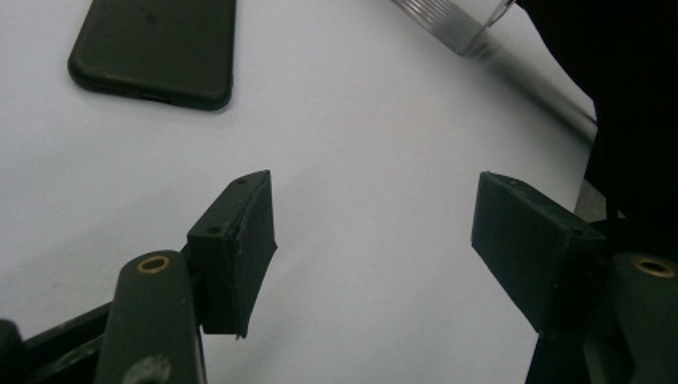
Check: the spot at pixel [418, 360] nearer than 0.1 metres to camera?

No

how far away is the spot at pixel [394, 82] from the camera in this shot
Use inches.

10.9 inches

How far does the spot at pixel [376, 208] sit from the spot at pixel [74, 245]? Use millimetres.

145 millimetres

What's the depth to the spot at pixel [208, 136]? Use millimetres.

186 millimetres

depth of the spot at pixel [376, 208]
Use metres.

0.205 metres

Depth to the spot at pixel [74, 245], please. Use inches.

5.4 inches

